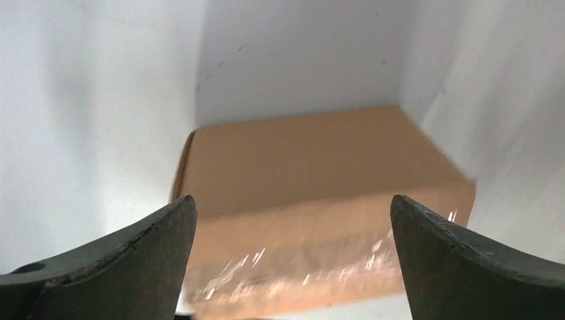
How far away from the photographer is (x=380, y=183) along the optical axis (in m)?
0.206

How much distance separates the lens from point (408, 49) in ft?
0.913

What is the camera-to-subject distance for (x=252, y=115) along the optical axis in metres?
0.292

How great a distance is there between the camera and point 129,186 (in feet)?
1.023

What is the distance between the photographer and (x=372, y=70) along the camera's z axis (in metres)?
0.284

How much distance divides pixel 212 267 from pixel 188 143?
0.372 ft

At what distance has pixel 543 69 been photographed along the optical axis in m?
0.299

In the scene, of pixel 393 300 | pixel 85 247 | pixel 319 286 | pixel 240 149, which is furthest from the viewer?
pixel 393 300

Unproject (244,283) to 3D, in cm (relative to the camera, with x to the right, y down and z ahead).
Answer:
(-2.2, 7.4, 20.6)

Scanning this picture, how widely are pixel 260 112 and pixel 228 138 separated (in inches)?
1.53

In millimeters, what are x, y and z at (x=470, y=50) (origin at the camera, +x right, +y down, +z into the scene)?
(160, -93, 284)

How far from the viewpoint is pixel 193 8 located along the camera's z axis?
24.8cm

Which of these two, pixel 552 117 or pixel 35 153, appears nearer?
pixel 35 153

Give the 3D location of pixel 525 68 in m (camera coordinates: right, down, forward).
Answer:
(0.219, -0.083, 0.298)

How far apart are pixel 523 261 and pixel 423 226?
0.034 m

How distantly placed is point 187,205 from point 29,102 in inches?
8.30

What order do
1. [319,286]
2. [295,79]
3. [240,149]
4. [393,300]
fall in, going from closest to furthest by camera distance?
[319,286]
[240,149]
[295,79]
[393,300]

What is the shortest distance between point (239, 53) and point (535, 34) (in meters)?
0.252

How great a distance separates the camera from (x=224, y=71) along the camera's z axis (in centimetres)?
27.2

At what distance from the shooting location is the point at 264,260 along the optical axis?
0.202 m

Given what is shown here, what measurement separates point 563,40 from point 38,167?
464 mm

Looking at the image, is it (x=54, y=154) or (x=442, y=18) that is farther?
(x=54, y=154)

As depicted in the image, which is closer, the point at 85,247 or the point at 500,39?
the point at 85,247
